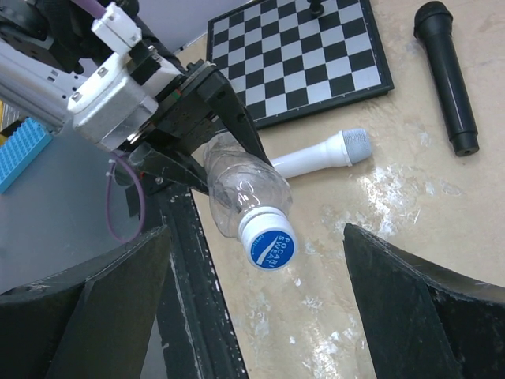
**Question:** Claim one: the white cap at <267, 236> sits left of the white microphone. Claim two: the white cap at <267, 236> sits right of the white microphone. Which claim is true, the first claim or the second claim?
**Answer:** the first claim

**Question:** From the camera's view, is the claim 'the white cap at <267, 236> is not right of the white microphone' mistaken?
**Answer:** no

